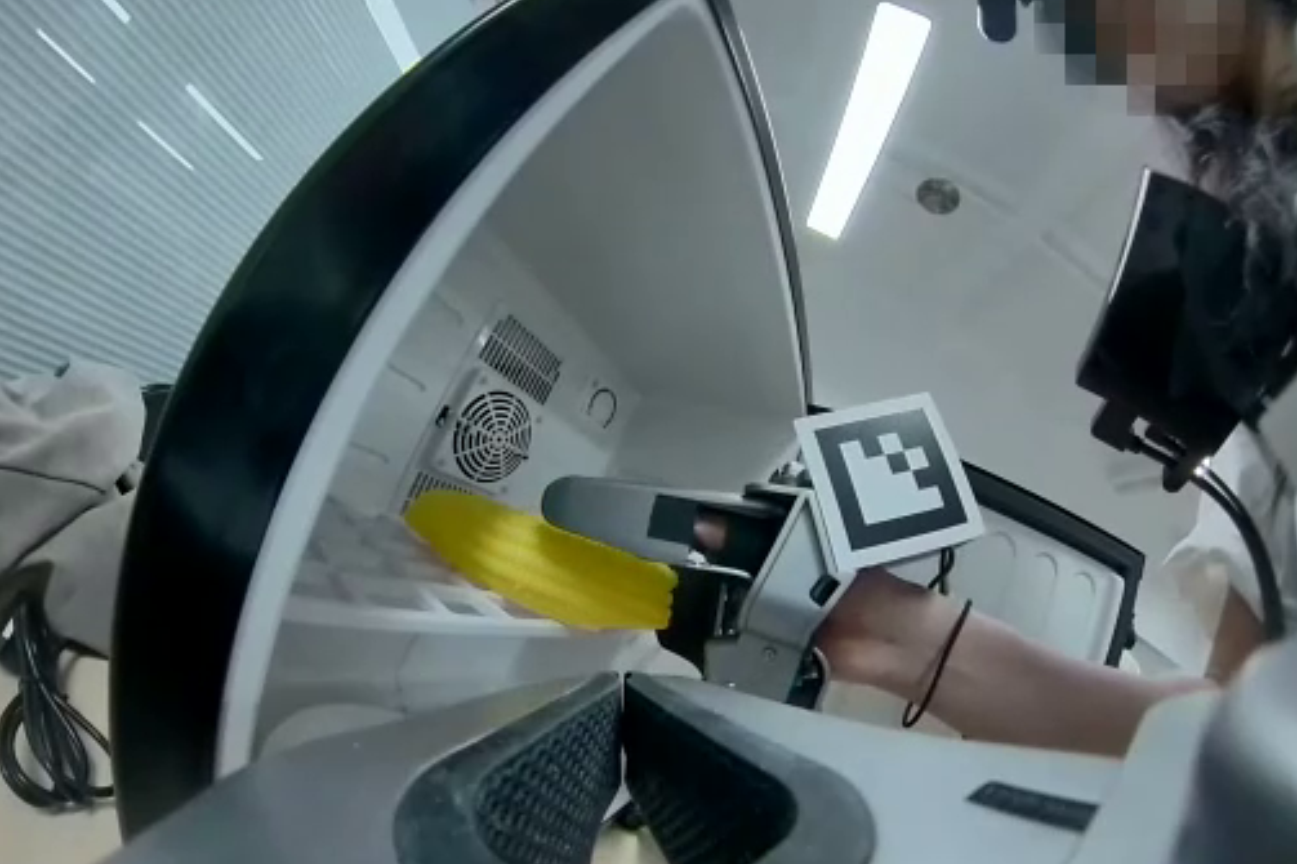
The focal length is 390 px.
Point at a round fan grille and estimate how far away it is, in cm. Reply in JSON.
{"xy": [493, 426], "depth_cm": 31.8}
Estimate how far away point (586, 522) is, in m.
0.182
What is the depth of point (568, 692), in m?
0.093
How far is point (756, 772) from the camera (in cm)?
5.8
